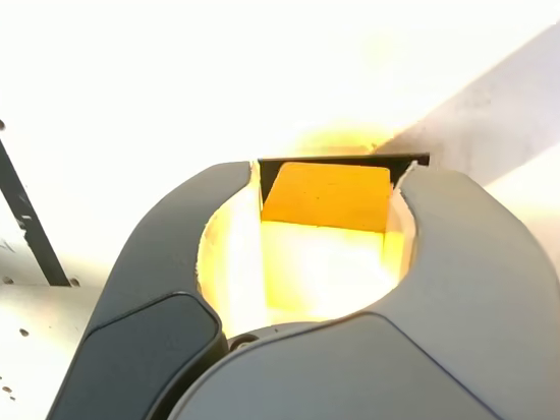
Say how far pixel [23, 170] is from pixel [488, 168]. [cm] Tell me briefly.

About 29.5 centimeters, straight-line.

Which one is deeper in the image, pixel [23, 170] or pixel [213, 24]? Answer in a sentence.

That's pixel [23, 170].

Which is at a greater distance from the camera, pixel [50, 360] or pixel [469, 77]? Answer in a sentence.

Pixel [50, 360] is further away.

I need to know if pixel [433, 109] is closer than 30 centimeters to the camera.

Yes

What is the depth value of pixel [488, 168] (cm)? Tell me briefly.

Approximately 22.5 centimeters.

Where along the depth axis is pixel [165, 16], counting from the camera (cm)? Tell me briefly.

20.2 centimeters, roughly.

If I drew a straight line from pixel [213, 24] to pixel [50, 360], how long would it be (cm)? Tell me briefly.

About 36.1 centimeters, straight-line.

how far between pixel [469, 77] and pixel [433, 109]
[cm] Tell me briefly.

Looks like 2.2 centimeters.

